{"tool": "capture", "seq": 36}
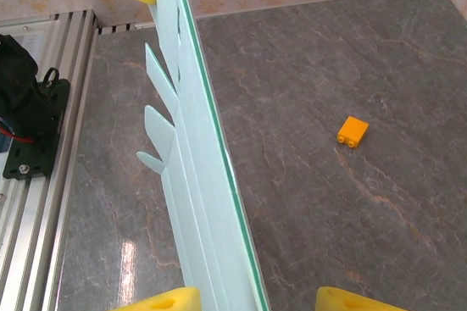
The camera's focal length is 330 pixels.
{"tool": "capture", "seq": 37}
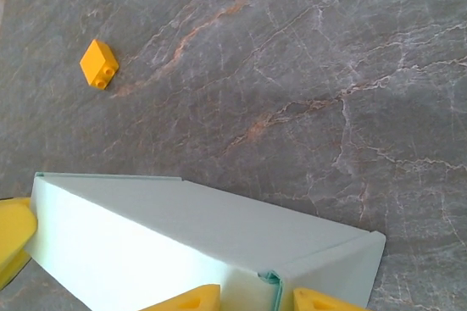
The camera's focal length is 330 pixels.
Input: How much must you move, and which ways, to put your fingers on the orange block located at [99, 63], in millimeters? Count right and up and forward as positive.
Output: [-154, 33, 267]
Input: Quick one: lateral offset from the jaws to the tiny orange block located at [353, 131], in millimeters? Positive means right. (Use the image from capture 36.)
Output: 138
